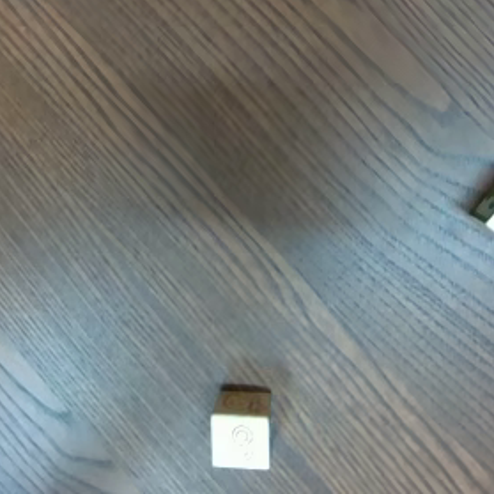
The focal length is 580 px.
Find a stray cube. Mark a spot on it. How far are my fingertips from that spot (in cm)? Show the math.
Where the fingertips would meet: pixel (210, 380), depth: about 9.5 cm
Stray cube: pixel (239, 420), depth: about 30.1 cm
Ahead = object depth - fingertip depth = 30.1 - 9.5 = 20.6 cm
Right of the fingertips: about 1.3 cm
Down from the fingertips: about 9.4 cm
Distance = sqrt(ahead^2 + right^2 + down^2) = sqrt(20.6^2 + 1.3^2 + 9.4^2) = 22.7 cm
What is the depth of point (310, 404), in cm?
32.3
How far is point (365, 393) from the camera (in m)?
0.318
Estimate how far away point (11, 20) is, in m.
0.330
